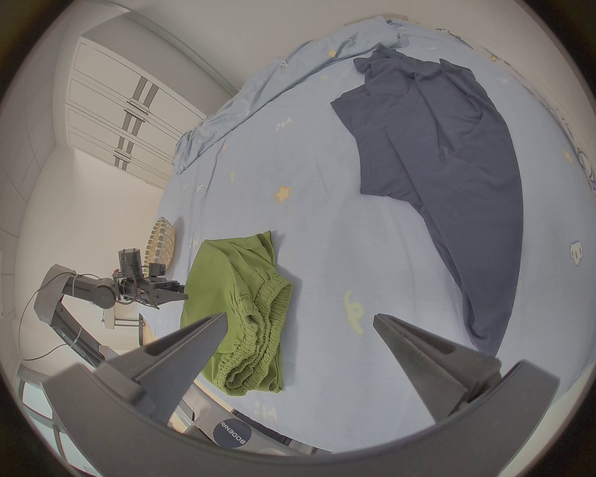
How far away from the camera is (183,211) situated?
57.8 centimetres

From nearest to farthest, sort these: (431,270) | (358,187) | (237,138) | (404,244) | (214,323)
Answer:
1. (214,323)
2. (431,270)
3. (404,244)
4. (358,187)
5. (237,138)

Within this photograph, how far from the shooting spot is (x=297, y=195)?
0.909 feet

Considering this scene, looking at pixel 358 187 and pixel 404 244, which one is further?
pixel 358 187

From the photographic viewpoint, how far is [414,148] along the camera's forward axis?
17.6 centimetres

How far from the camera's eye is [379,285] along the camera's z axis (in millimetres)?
171

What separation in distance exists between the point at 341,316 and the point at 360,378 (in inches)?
3.21

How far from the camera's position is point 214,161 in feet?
1.84

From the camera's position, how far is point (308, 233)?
0.24 metres

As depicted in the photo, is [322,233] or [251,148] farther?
[251,148]

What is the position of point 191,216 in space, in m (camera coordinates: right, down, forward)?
(-0.388, -0.078, 0.513)

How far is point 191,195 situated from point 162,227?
0.18 metres

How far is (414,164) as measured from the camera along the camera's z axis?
0.560 feet

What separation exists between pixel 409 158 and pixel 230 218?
373mm

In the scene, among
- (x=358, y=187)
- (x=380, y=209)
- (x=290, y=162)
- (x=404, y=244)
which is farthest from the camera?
(x=290, y=162)

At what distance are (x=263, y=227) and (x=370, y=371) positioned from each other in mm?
277

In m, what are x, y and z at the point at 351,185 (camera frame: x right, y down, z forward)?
(0.080, -0.079, 0.227)

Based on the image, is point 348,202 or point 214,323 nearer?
point 214,323

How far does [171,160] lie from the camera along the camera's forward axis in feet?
4.53

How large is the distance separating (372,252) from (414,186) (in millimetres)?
98

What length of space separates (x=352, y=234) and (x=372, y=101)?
276mm

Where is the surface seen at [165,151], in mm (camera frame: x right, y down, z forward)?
(-1381, -906, 1247)

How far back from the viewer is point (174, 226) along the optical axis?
1.974 feet
